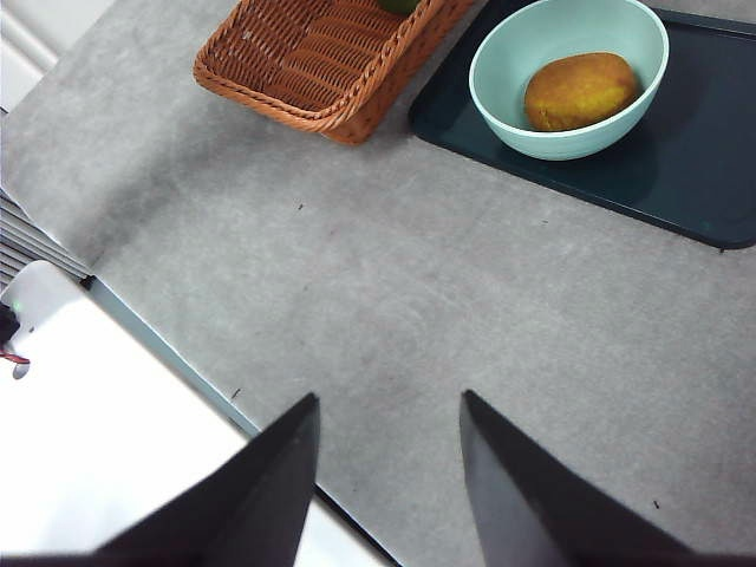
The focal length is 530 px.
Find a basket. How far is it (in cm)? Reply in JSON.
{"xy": [320, 58], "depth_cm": 50.2}
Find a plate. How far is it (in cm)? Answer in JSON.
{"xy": [697, 176], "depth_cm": 33.5}
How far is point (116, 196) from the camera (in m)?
0.535
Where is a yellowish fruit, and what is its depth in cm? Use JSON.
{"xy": [584, 91], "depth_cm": 33.8}
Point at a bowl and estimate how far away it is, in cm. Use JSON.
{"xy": [508, 84], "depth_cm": 38.9}
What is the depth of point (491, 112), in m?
0.367
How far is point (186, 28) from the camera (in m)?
0.624
